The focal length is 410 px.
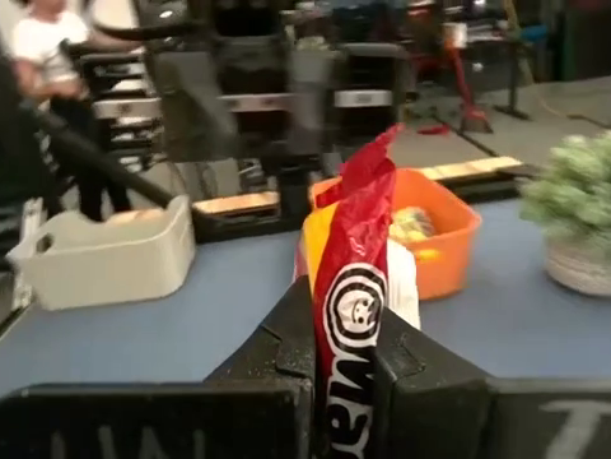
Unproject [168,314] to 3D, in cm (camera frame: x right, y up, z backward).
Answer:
(-15.3, -9.4, -45.8)

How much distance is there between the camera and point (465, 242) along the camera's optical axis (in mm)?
387

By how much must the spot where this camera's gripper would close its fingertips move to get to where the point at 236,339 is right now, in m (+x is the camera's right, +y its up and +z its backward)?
(-0.075, -0.090, -0.295)

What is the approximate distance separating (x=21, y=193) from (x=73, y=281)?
201.4 cm

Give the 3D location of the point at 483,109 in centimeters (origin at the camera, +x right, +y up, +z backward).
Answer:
(185.2, 125.8, -437.9)

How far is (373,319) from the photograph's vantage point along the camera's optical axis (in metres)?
0.073

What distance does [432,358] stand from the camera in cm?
6.5

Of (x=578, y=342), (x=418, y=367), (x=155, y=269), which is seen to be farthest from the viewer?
(x=155, y=269)

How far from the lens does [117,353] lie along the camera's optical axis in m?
0.407

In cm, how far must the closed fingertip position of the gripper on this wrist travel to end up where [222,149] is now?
14.5

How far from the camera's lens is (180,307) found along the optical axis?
0.466m

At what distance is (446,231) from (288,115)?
0.940ft

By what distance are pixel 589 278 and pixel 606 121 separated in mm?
4255

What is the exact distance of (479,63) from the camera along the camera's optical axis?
13.753 feet

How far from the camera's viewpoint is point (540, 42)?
4.543 metres

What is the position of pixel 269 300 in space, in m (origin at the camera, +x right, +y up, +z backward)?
(-0.041, -0.078, -0.460)

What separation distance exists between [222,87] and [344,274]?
0.176m

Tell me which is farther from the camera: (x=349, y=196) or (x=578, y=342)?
(x=578, y=342)

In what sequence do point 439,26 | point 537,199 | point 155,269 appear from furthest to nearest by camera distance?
point 439,26 > point 155,269 > point 537,199

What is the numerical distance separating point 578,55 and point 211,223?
547.4 cm

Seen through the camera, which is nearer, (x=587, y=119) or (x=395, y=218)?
(x=395, y=218)

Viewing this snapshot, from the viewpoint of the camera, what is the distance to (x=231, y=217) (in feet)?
2.153

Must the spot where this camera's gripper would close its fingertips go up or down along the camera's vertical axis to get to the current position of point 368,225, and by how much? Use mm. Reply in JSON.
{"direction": "up", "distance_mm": 19}

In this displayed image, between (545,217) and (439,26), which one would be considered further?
(439,26)

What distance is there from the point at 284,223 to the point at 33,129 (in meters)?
0.360

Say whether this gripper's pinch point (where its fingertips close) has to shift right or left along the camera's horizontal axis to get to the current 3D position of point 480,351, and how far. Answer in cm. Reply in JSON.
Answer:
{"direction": "right", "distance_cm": 14.0}

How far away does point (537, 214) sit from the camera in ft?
1.269
